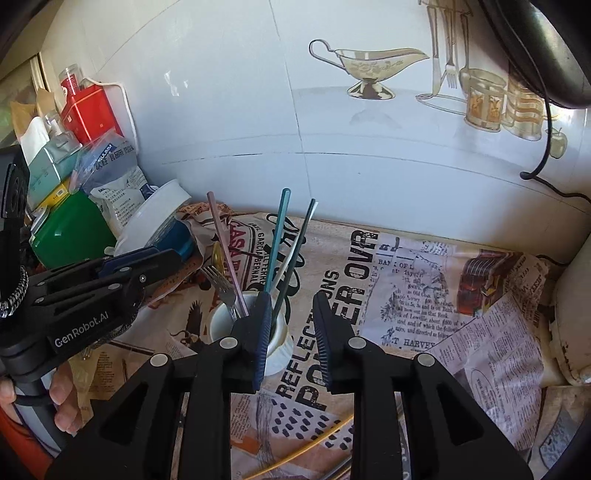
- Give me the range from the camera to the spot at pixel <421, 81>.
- 17.2 centimeters.
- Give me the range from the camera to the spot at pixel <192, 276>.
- 42.3 centimeters.
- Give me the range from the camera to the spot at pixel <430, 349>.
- 24.8 centimeters.
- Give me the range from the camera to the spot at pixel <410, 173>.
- 26.8 centimeters.
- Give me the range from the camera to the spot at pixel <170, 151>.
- 39.1 centimeters.
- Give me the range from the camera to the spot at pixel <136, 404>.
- 4.2 centimeters.
